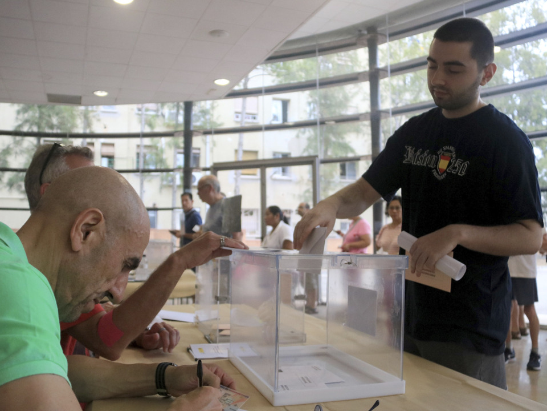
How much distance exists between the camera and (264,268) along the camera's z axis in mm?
1104

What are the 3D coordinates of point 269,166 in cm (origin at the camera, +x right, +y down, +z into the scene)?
(-7, -63, 739)

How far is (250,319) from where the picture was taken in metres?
1.19

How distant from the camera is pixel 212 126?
27.1ft

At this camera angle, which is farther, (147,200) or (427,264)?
(147,200)

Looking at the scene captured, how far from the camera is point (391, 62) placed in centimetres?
670

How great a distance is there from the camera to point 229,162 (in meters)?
7.69

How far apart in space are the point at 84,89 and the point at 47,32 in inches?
84.3

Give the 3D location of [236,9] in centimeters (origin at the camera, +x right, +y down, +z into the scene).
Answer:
(-37, -195, 460)

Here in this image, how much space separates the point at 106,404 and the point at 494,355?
0.98 m

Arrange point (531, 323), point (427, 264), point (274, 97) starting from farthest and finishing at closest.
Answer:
point (274, 97), point (531, 323), point (427, 264)

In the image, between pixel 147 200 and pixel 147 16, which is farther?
pixel 147 200

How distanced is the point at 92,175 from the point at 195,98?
23.8ft

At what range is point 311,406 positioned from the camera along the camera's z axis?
0.95 metres

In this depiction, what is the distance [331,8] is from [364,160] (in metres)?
2.17

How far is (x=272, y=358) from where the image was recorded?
1008mm

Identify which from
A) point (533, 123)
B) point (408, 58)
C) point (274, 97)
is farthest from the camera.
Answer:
point (274, 97)

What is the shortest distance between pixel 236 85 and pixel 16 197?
4.84 m

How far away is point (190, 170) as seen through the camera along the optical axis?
8.35 meters

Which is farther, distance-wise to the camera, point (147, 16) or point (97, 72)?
point (97, 72)

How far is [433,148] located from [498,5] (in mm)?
5213

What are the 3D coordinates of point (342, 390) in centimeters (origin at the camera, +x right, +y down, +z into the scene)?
(15, 39, 98)

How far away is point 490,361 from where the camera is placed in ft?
4.04
